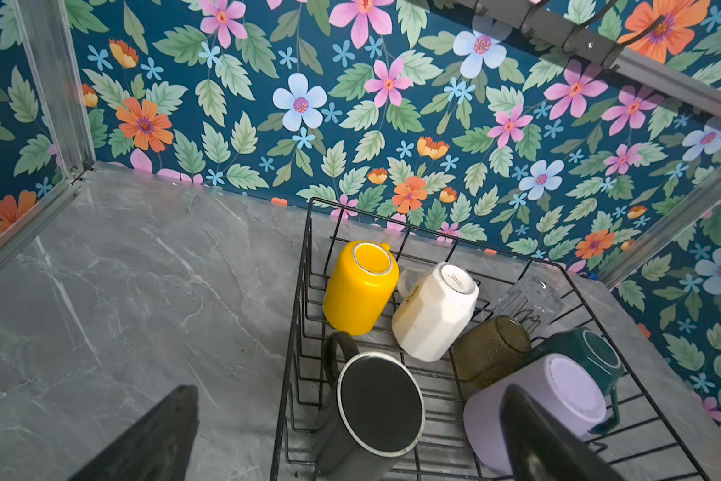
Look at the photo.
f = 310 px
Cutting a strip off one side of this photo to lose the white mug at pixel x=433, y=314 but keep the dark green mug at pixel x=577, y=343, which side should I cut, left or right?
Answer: Left.
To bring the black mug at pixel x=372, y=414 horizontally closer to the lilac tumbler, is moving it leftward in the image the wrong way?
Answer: Yes.
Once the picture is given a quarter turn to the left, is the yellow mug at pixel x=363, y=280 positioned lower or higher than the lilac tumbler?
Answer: Lower.
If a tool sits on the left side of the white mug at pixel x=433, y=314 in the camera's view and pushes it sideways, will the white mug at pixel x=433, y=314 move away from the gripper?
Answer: Yes.
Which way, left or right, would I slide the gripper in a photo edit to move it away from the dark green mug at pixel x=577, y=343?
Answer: Left.
